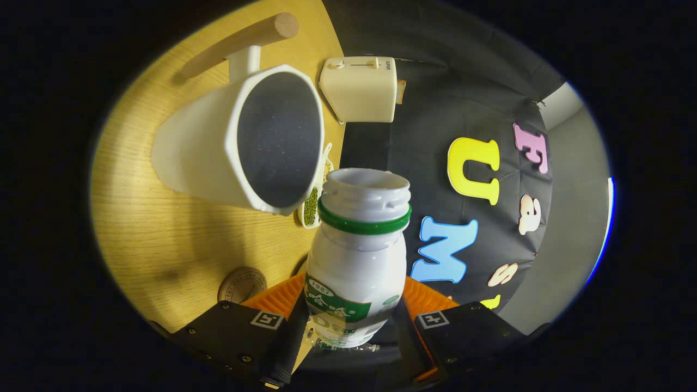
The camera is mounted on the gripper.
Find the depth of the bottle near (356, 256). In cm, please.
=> 7.7 cm.
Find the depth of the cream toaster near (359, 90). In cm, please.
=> 36.3 cm.
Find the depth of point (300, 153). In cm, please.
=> 11.9 cm.
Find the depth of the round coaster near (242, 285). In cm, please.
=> 17.5 cm.
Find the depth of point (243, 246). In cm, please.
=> 19.5 cm.
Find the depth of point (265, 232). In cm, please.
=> 24.6 cm.
